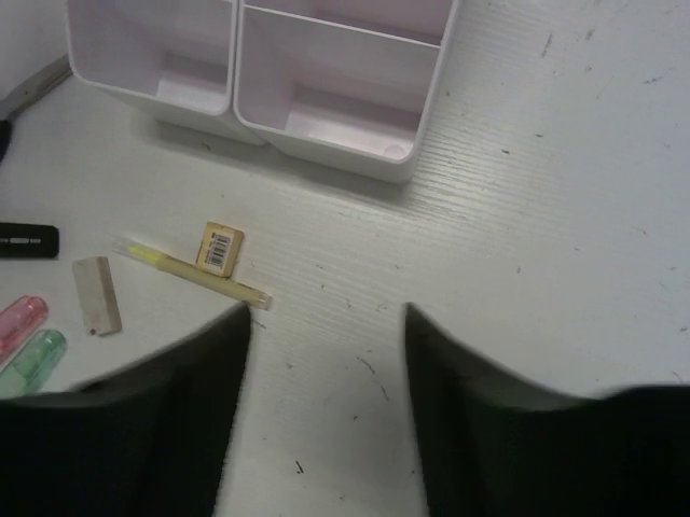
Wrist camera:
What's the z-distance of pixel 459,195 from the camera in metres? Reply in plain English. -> The camera is 0.266 m from pixel 459,195.
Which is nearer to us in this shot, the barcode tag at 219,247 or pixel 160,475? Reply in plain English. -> Looks like pixel 160,475.
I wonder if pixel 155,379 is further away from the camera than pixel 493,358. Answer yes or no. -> No.
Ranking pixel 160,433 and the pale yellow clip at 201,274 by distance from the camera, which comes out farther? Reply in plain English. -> the pale yellow clip at 201,274
